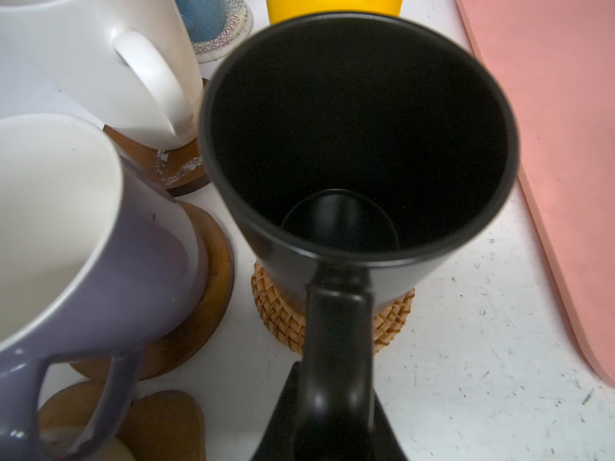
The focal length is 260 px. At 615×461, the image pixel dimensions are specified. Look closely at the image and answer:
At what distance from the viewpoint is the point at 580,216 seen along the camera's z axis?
0.173 metres

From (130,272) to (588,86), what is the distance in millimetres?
362

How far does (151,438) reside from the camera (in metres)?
0.148

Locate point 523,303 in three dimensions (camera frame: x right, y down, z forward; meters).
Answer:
(0.140, 0.044, 0.159)

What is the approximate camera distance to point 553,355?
0.484 ft

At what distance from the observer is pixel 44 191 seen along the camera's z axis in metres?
0.126

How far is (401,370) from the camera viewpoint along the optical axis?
0.153 m

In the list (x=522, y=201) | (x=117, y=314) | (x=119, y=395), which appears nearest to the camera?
(x=117, y=314)

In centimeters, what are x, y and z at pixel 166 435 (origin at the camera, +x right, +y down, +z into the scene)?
(-7.5, 10.3, 14.8)

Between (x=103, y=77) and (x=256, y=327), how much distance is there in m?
0.150

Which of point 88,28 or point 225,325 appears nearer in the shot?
point 88,28

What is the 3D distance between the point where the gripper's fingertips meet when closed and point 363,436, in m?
0.045

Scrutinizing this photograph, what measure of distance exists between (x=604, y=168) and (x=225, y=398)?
31.1 centimetres

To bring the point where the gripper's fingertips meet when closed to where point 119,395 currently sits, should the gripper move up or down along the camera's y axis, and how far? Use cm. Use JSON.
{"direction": "down", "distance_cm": 2.1}

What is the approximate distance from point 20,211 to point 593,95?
401 mm

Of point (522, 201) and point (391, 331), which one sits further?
point (522, 201)

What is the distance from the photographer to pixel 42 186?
0.124m

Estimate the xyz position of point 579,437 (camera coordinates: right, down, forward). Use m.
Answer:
(0.150, 0.107, 0.134)

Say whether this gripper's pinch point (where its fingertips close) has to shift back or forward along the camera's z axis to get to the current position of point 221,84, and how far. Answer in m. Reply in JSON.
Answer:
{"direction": "back", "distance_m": 0.025}

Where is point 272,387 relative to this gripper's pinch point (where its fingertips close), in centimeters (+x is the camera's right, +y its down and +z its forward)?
(-2.6, 3.8, 6.1)

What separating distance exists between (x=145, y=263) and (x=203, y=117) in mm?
68

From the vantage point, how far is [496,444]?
13.7cm

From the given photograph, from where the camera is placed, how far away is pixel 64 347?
0.095 m

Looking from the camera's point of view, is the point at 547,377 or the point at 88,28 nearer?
the point at 88,28

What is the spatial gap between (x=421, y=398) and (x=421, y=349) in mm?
25

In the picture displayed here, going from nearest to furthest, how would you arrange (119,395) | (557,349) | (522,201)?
(119,395)
(557,349)
(522,201)

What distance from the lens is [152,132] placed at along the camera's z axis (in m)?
0.177
